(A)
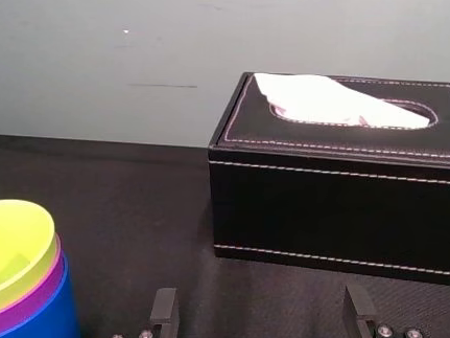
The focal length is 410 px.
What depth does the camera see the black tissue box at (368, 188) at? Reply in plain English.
I'd estimate 24.4 centimeters.
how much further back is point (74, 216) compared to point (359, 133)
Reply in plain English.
By about 9.1 centimeters.
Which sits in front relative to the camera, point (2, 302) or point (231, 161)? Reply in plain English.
It's point (2, 302).
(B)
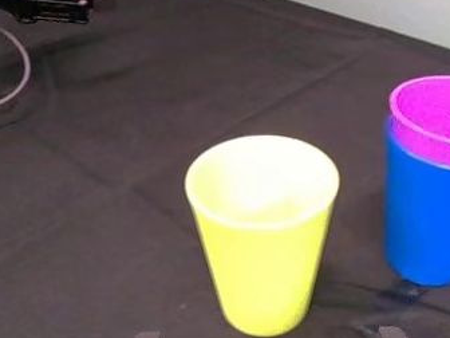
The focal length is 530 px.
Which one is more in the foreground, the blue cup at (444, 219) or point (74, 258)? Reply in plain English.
Pretty sure it's the blue cup at (444, 219).
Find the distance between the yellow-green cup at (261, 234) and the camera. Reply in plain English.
That's 20.0 centimeters.
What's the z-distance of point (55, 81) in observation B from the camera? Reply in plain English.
Roughly 49.3 centimeters from the viewpoint.
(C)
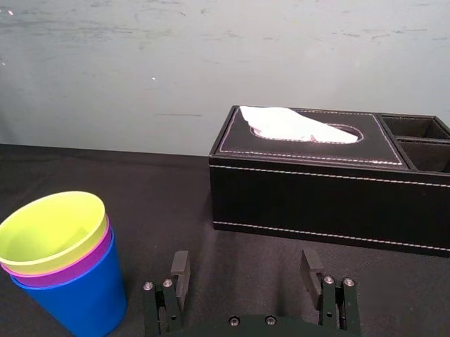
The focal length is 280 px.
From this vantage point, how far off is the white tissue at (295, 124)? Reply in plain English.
Maybe 27.9 centimeters.
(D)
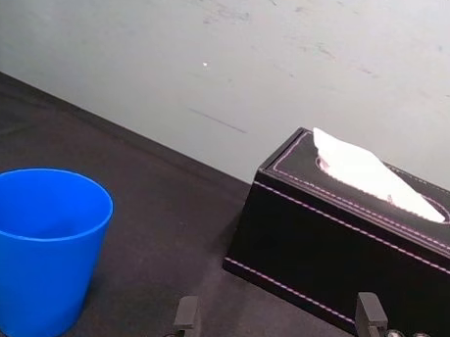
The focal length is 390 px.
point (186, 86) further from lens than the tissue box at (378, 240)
Yep
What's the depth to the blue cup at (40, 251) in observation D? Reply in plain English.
17.8 centimeters or so.
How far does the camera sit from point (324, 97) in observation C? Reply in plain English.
Point (324, 97) in observation C sits about 59.5 centimeters away.
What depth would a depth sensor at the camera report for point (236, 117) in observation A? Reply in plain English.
I'd estimate 28.5 centimeters.
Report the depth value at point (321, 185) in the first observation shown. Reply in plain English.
The camera is 25.0 centimeters from point (321, 185) in the first observation shown.
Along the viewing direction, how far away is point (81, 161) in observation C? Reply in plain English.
43.2 centimeters, roughly.
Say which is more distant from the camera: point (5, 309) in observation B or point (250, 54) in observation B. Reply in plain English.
That would be point (250, 54) in observation B.
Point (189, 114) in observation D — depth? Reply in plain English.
74.0 centimeters, roughly.
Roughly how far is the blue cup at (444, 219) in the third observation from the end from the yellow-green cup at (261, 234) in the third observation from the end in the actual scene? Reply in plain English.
I get 9.5 centimeters.
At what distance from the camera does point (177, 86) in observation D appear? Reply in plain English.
Maybe 73.1 centimeters.
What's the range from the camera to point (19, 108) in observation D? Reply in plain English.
Somewhere near 45.9 centimeters.
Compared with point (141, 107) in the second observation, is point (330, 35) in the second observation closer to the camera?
Nope
